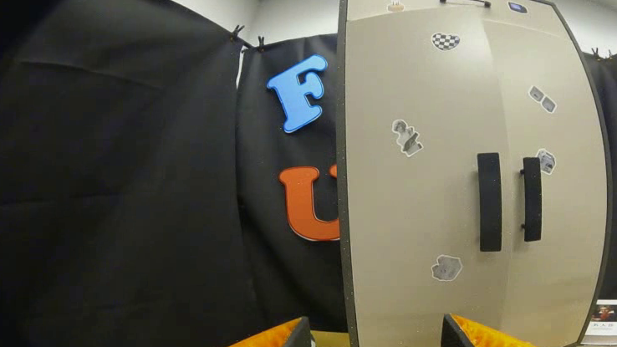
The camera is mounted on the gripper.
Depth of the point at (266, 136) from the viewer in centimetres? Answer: Roughly 100 centimeters.
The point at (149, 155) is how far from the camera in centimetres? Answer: About 68 centimeters from the camera.
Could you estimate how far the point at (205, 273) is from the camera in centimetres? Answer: It's about 79 centimeters away.
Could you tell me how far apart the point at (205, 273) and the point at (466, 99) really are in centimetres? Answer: Looks like 89 centimeters.
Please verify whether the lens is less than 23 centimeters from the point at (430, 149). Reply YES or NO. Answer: NO.
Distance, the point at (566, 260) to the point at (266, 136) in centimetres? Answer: 98 centimeters
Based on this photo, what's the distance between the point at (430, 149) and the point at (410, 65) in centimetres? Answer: Roughly 16 centimeters in a straight line.
